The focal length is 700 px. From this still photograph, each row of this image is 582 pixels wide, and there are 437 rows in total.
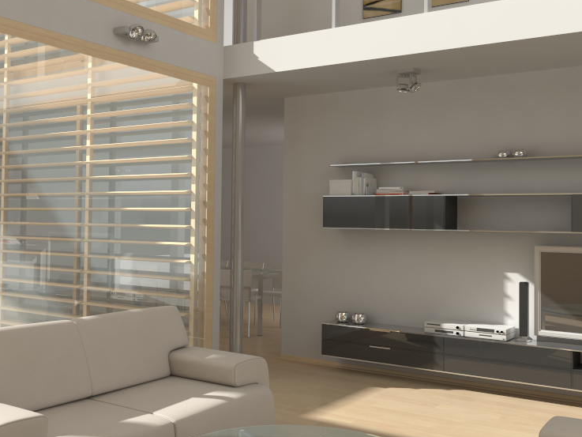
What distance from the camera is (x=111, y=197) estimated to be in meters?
5.21

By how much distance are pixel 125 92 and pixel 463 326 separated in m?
3.38

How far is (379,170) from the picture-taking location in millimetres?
6690

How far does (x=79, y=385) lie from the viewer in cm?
379

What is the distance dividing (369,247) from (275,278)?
10.9 ft

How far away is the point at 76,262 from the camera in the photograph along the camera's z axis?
494 centimetres

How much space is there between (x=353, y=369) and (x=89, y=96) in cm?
358

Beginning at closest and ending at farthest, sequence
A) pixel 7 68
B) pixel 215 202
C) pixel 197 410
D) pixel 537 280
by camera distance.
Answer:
1. pixel 197 410
2. pixel 7 68
3. pixel 537 280
4. pixel 215 202

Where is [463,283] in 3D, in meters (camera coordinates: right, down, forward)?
(1.52, 0.57, 6.25)

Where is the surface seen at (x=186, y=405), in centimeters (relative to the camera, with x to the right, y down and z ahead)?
(-56, 100, 376)

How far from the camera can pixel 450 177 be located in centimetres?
632

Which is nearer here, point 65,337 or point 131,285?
point 65,337

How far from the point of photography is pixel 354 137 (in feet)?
22.4

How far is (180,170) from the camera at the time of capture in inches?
230

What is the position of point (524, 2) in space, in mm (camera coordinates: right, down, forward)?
(1624, -1500, 4899)

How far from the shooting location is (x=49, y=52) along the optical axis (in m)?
4.71

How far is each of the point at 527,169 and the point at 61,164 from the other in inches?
148

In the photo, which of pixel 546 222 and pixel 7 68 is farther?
pixel 546 222

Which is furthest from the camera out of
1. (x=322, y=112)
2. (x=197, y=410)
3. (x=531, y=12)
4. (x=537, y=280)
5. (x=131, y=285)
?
(x=322, y=112)

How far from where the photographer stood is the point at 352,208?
6506 mm

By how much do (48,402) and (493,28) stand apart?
12.5 ft

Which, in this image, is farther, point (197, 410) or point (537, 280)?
point (537, 280)

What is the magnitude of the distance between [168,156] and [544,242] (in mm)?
3186
